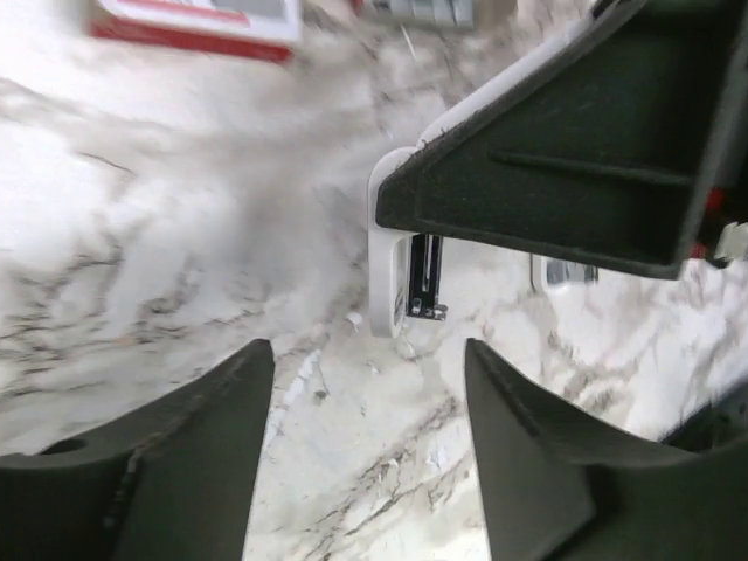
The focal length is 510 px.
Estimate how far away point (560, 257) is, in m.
0.132
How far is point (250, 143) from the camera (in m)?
0.196
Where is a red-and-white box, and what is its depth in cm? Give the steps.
Location: (244, 28)
Opposite edges: (90, 30), (300, 30)
Size in pixels = 300 - 90 = 210 px
True size ≈ 6.9 cm
Distance from the camera = focal length · true size / size in pixels = 510 · 6.9 / 210 = 16.8 cm
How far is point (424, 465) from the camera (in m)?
0.263
